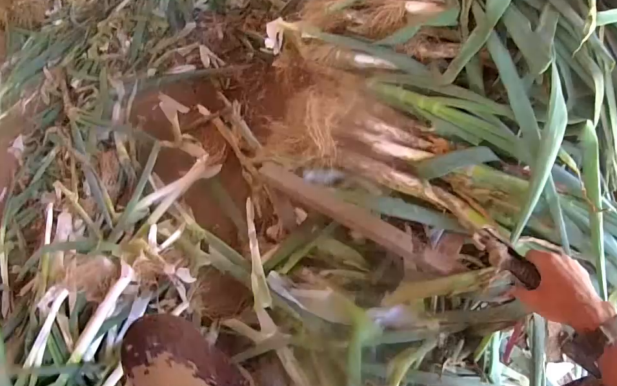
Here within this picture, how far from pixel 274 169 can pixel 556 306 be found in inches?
20.83

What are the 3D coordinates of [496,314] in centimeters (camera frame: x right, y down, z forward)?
(31.5, 19.9, 59.2)

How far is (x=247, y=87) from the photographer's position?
1245mm

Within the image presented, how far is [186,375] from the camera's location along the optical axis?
40.6 centimetres

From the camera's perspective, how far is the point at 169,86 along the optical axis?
50.09 inches

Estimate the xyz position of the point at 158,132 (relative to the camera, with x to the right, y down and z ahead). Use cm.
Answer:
(-47.5, -20.2, 119.0)

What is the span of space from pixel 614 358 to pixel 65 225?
116.5 centimetres

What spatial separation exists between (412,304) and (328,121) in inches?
18.17

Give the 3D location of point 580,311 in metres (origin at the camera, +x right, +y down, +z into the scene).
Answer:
(0.305, 0.125, 0.354)

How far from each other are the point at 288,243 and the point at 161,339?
566 millimetres

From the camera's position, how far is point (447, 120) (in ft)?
2.129

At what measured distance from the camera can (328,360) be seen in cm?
82.0

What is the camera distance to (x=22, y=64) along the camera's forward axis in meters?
1.444

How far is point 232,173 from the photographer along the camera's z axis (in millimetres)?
1095

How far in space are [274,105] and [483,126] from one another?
724mm

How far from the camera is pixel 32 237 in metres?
1.020

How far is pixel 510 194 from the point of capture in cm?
56.7
